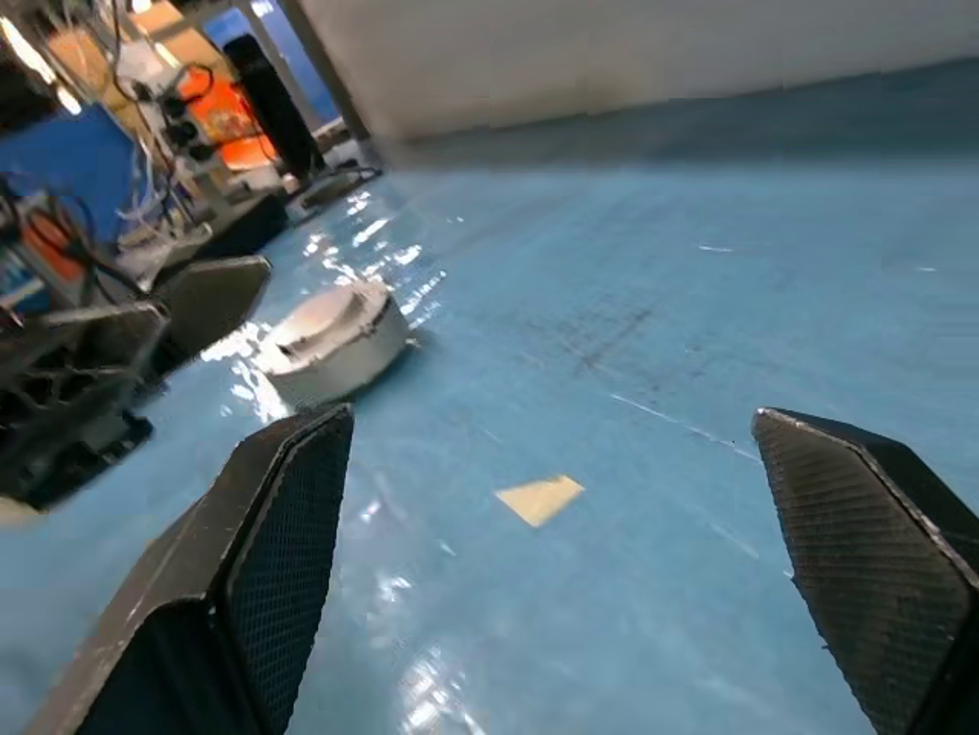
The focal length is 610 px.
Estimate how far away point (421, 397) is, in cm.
32.6
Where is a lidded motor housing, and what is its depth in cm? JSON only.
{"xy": [332, 342], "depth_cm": 34.6}
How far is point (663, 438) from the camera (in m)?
0.227
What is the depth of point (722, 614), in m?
0.165
